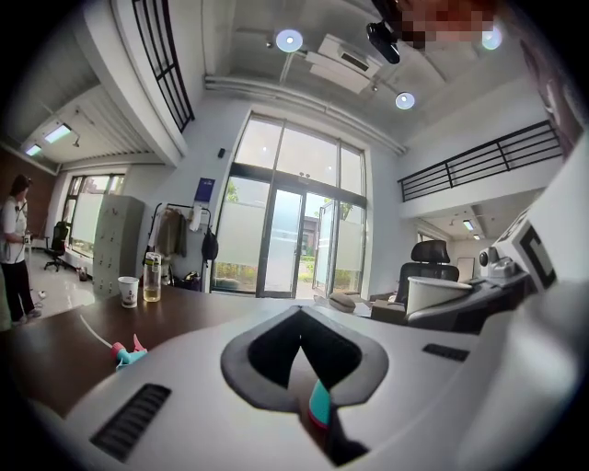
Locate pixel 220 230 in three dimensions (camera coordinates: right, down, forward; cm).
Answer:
(-146.1, -11.3, 246.8)

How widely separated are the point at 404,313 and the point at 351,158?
4.176 meters

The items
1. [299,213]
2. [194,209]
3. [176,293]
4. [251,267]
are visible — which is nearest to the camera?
[176,293]

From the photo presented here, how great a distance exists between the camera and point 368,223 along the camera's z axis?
327.6 cm

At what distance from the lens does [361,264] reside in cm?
329.6

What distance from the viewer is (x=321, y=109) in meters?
2.745

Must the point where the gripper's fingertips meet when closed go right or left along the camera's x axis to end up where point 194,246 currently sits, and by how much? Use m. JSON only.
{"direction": "left", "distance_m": 1.717}

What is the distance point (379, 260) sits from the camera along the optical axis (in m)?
3.113

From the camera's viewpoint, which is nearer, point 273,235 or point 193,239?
point 193,239

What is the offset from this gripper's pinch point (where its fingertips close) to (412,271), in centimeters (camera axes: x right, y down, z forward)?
(96.7, 24.6, 84.0)

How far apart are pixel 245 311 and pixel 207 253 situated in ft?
5.706

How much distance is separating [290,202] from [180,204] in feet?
6.953

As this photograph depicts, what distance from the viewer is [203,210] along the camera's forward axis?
2051 mm

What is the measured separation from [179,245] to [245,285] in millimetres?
1393

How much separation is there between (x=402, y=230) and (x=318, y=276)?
9.085 ft

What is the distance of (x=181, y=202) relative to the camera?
6.608ft

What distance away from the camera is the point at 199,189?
212.5 centimetres

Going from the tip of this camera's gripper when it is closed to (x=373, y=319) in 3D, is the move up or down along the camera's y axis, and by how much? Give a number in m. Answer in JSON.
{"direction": "down", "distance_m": 0.281}

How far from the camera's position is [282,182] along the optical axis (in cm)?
283.1

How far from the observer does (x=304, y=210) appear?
115.87 inches

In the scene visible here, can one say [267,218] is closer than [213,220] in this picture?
No

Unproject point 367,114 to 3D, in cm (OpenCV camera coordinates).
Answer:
(212.8, -366.3, 309.4)

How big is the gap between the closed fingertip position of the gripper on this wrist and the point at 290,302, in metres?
0.612

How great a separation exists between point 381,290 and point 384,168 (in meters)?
3.395

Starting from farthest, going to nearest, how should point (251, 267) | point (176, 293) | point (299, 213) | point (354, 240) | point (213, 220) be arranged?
1. point (354, 240)
2. point (299, 213)
3. point (251, 267)
4. point (213, 220)
5. point (176, 293)

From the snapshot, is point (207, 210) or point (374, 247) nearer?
point (207, 210)

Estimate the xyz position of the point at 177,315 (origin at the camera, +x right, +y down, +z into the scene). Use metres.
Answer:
(-0.375, 0.251, 0.320)
